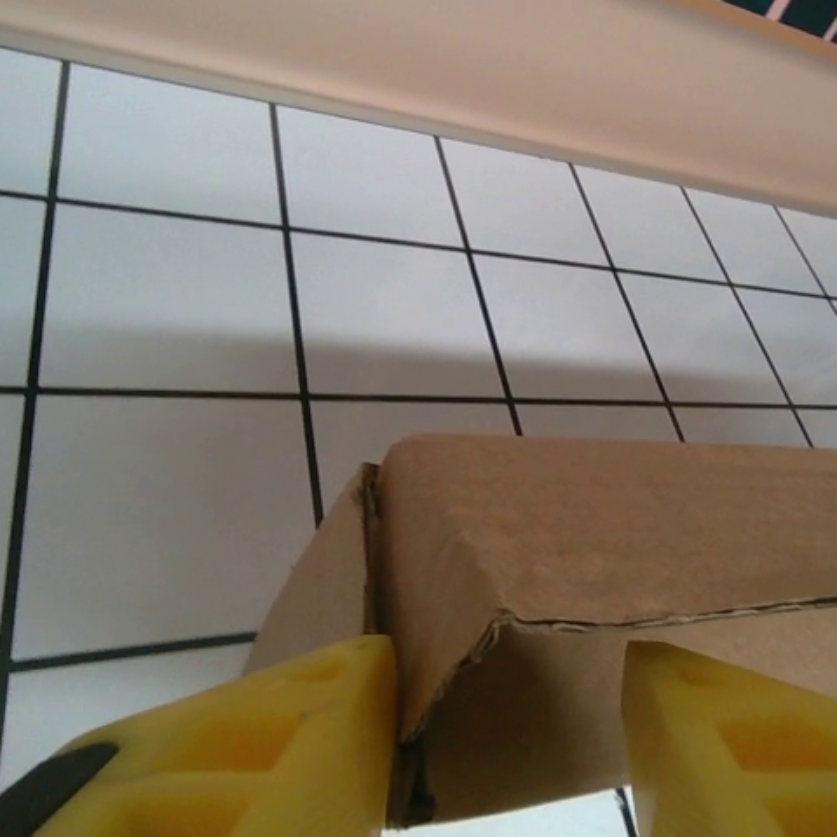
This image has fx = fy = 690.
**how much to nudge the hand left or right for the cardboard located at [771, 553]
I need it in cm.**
Right 4.3 centimetres

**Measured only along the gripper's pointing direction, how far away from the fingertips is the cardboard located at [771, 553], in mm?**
23 millimetres

